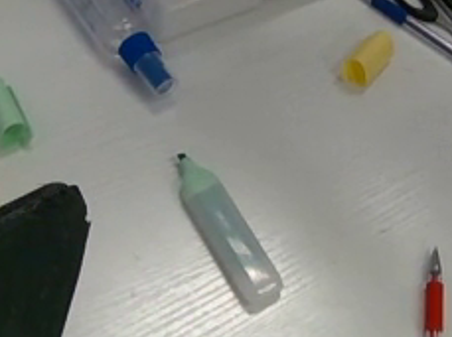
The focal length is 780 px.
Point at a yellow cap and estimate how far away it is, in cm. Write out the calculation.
Position in the image: (368, 62)
Edge pixels: (348, 82), (390, 40)
Size in pixels = √((390 − 348)² + (82 − 40)²) = 59 px
Actual size ≈ 4.3 cm
Depth = focal length × actual size ÷ size in pixels = 780 × 4.3 ÷ 59 = 56.8 cm
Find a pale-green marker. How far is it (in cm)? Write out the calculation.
Position in the image: (227, 235)
Edge pixels: (180, 155), (270, 305)
Size in pixels = √((270 − 180)² + (305 − 155)²) = 175 px
Actual size ≈ 10.6 cm
Depth = focal length × actual size ÷ size in pixels = 780 × 10.6 ÷ 175 = 47.2 cm
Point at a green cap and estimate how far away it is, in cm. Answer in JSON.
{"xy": [8, 131], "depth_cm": 44.1}
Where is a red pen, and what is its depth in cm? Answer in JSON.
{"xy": [435, 294], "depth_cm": 45.0}
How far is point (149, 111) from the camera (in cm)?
48.7
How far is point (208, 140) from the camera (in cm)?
48.5
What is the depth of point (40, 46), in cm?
49.6
